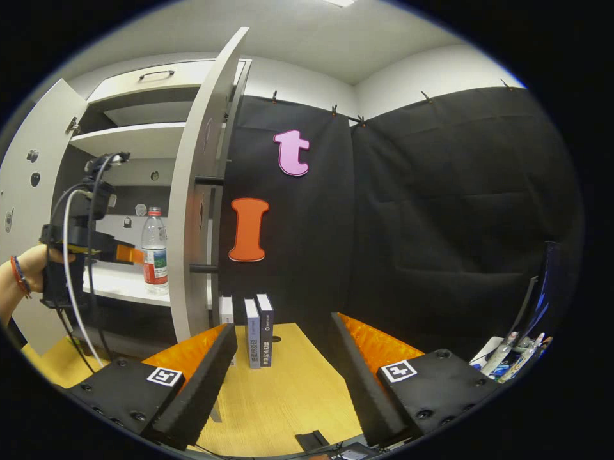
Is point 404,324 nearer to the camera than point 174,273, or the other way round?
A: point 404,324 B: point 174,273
B: point 174,273
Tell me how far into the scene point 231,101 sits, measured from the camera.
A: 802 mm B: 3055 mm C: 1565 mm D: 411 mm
D: 411 mm
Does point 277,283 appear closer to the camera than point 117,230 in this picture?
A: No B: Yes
A: No
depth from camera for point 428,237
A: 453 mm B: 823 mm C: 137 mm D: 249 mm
B: 823 mm
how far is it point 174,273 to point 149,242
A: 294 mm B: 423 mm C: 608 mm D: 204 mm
A: 294 mm
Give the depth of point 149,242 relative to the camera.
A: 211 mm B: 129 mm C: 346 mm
C: 346 mm
